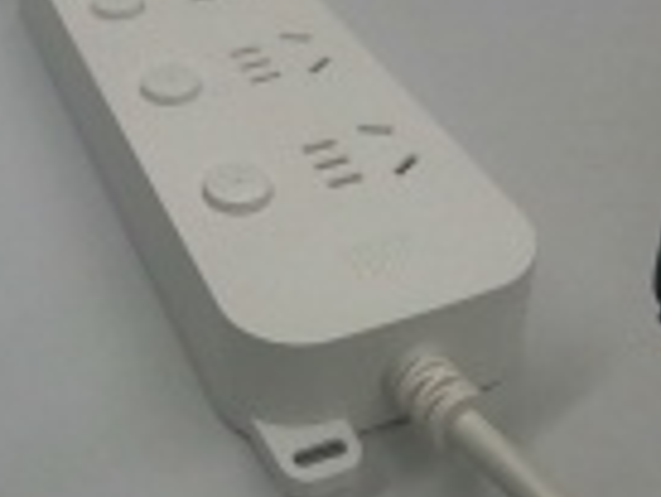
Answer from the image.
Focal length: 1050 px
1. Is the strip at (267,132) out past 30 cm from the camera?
No
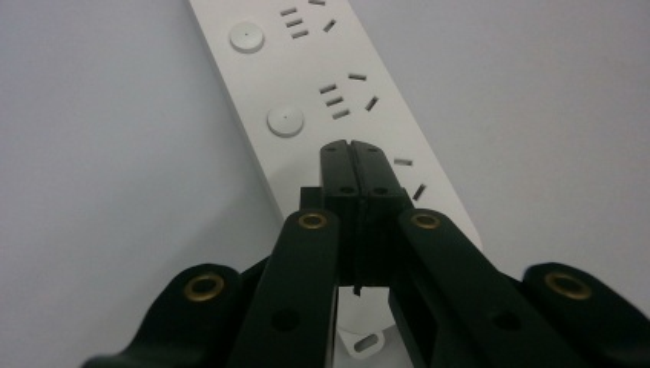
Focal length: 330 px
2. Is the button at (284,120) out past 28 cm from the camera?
No
